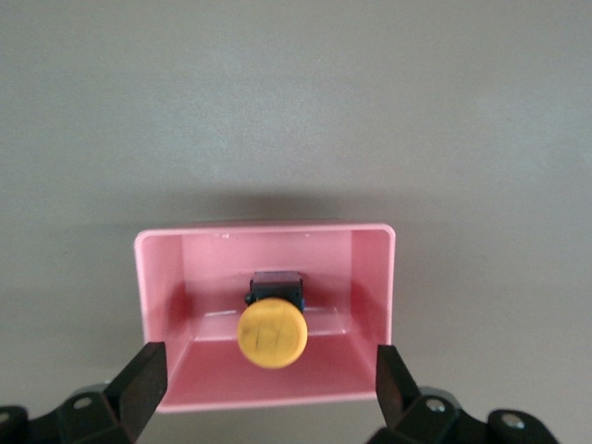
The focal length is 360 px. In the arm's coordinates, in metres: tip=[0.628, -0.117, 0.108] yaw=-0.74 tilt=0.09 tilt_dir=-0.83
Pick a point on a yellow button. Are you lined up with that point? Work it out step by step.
Yellow button: at (272, 332)
Where the gripper would land: (272, 327)
Error right in the picture ≈ -0.001 m
Error up in the picture ≈ -0.002 m
Picture right, in the arm's axes = (cos(yaw), sin(yaw)) = (cos(-0.74), sin(-0.74)) = (0.738, -0.674)
Picture up, in the arm's axes = (-sin(yaw), cos(yaw)) = (0.674, 0.738)
Move = error right * picture right + error up * picture up = -0.001 * (0.738, -0.674) + (-0.002) * (0.674, 0.738) = (-0.002, -0.001) m
Goal = tip + move = (0.628, -0.117) + (-0.002, -0.001) = (0.626, -0.118) m
Distance to move = sqrt((-0.002)^2 + (-0.001)^2) = 0.002 m
Lined up (within 0.02 m)? 0.002 < 0.02, so yes
